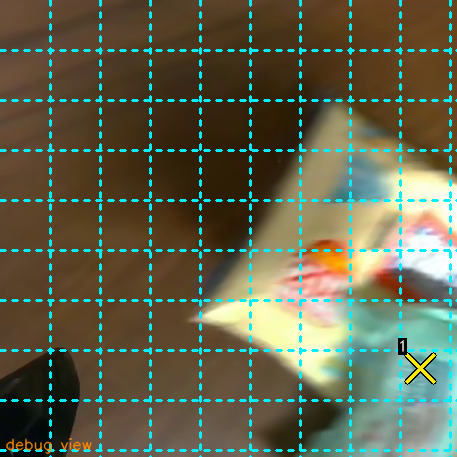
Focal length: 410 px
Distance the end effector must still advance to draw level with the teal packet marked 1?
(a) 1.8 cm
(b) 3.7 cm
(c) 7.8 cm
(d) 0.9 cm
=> (c) 7.8 cm
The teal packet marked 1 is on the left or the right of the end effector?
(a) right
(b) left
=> (a) right
